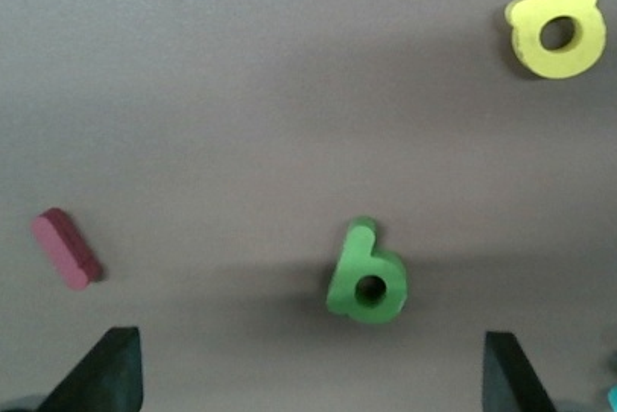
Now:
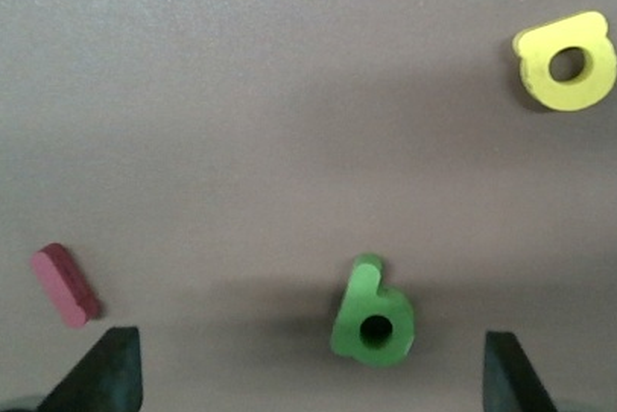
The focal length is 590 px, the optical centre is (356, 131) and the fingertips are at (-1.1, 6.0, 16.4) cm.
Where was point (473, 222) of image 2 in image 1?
[464, 186]
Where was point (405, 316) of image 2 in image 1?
[398, 276]
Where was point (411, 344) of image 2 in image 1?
[403, 302]
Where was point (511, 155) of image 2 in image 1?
[502, 121]
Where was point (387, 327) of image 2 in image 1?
[381, 287]
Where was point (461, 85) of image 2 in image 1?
[454, 53]
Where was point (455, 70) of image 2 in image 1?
[448, 38]
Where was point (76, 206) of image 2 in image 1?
[75, 171]
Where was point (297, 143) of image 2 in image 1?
[293, 109]
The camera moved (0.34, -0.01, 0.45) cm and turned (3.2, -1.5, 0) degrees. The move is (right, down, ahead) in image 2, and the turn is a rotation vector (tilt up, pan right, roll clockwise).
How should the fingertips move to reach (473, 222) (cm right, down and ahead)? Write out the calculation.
In image 1: (464, 186)
Lens distortion: small
Without the rotation = (464, 186) rotated by (-3.2, 1.5, 0) degrees = (481, 220)
Disparity in x = 481 - 473 = 8 px, too small to triangulate
Depth ~ 17.9 cm
Right of the camera = (x - centre x) * depth / focal length = (473 - 356) * 17.9 / 590 = 3.5 cm
Down from the camera = (y - centre y) * depth / focal length = (222 - 131) * 17.9 / 590 = 2.8 cm
From the fingertips = (right, down, depth) - fingertips = (3.5, 2.8, 17.9) - (-1.1, 6.0, 16.4) = (4.6, -3.2, 1.5) cm
Between the fingers? no
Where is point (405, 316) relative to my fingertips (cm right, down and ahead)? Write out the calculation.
In image 1: (398, 276)
Lens distortion: small
Without the rotation = (398, 276) rotated by (-3.2, 1.5, 0) degrees = (414, 312)
Disparity in x = 414 - 405 = 9 px, too small to triangulate
Depth ~ 18.0 cm
Right of the camera = (x - centre x) * depth / focal length = (405 - 356) * 18.0 / 590 = 1.5 cm
Down from the camera = (y - centre y) * depth / focal length = (316 - 131) * 18.0 / 590 = 5.6 cm
From the fingertips = (right, down, depth) - fingertips = (1.5, 5.6, 18.0) - (-1.1, 6.0, 16.4) = (2.6, -0.4, 1.6) cm
Between the fingers? no
